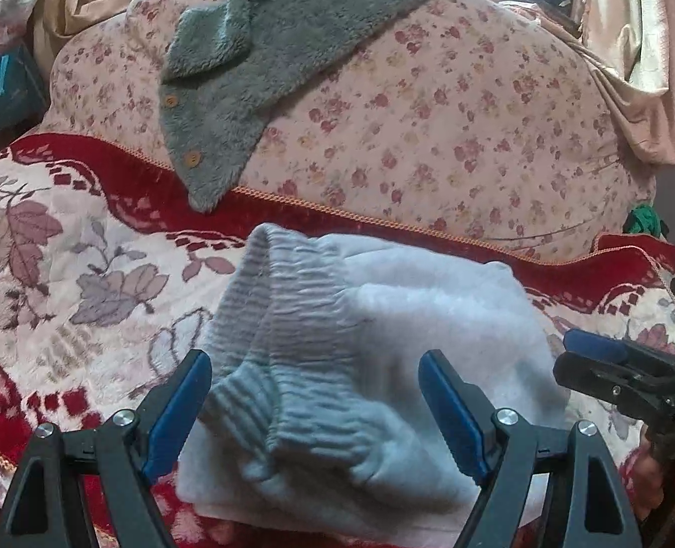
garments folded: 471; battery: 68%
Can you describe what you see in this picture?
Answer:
A pale grey fabric garment with a ribbed band lies bunched up on a red and cream patterned blanket, with black and blue gripper fingers in front and a fuzzy grey-green item with buttons draped over a floral surface behind.
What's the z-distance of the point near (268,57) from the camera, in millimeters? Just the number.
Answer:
398
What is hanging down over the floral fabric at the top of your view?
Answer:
It is a fuzzy grey-green piece of fabric with round buttons.
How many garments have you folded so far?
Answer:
I have folded 471 garments so far.
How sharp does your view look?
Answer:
Somewhat soft and grainy.
